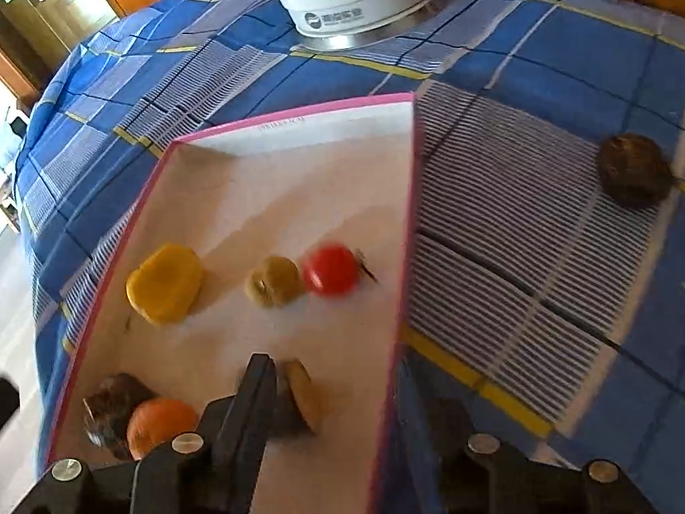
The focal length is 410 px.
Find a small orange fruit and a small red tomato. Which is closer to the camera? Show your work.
Small orange fruit: pixel (159, 420), depth ≈ 15.6 cm
Small red tomato: pixel (330, 269), depth ≈ 18.4 cm
Depths: 15.6 < 18.4
Closer: small orange fruit
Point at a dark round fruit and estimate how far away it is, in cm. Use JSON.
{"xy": [631, 163], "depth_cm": 15.9}
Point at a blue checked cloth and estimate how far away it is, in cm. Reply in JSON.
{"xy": [560, 308], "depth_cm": 16.0}
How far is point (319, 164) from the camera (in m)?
0.249
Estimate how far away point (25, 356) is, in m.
1.216
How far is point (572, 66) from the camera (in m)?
0.226
